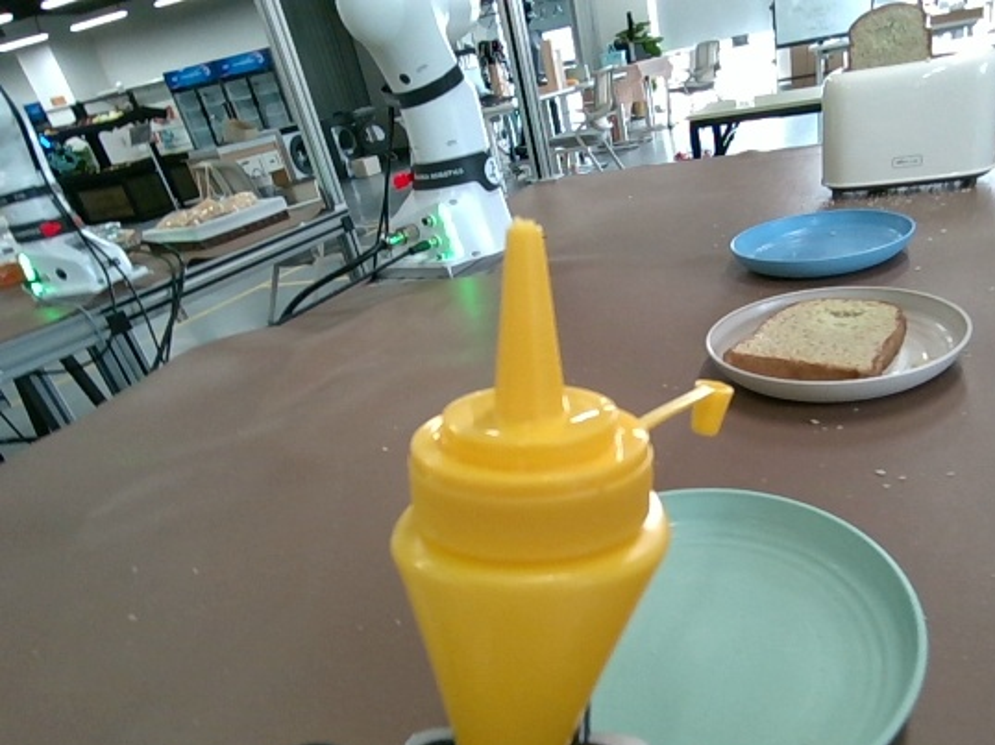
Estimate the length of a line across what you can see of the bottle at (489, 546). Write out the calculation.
Actual span ≈ 3.6 cm
Endpoints: (403, 514), (637, 602)
Span in pixels = √((637 − 403)² + (602 − 514)²) = 250 px
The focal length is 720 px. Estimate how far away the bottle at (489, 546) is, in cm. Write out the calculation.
Depth = focal length × actual span / span in pixels = 720 × 3.6 / 250 = 10.4 cm
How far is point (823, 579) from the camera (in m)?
0.342
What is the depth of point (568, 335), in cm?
72.7
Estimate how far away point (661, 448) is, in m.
0.500
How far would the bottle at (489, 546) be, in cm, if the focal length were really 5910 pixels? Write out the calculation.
Depth = focal length × actual span / span in pixels = 5910 × 3.6 / 250 = 85.1 cm
